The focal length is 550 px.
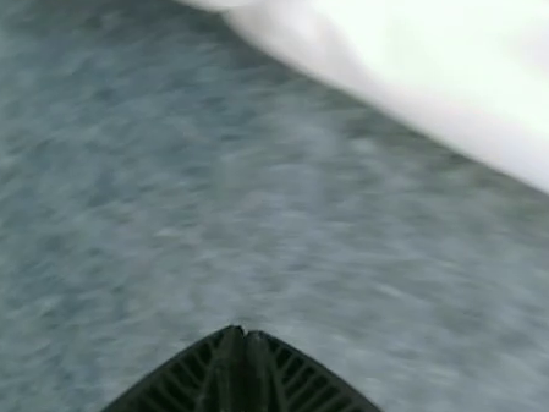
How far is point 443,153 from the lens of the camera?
0.181 meters

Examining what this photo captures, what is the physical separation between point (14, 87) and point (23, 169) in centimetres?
2.7

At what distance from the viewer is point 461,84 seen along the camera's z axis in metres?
0.179

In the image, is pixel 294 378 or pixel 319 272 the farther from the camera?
pixel 319 272

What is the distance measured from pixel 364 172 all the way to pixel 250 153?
0.038 metres

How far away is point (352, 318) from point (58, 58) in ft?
0.425

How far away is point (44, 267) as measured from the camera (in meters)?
0.188

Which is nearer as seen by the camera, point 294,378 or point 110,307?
point 294,378

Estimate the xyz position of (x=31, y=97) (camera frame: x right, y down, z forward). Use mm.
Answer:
(-80, -36, 190)

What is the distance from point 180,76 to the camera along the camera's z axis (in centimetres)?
18.6

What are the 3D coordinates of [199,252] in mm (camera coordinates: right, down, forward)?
(-25, 15, 185)

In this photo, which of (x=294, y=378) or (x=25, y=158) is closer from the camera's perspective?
(x=294, y=378)

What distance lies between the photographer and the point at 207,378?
4.21 inches

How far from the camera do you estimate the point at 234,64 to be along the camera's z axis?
0.185 m

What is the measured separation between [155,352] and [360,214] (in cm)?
8.2

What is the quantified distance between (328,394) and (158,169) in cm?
10.8

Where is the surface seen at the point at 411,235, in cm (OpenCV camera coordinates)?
(4.5, 1.0, 18.0)

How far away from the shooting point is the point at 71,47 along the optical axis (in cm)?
19.0

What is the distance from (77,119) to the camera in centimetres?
18.8

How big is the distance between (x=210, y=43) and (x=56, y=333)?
0.109 m

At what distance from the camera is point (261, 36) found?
0.185 m
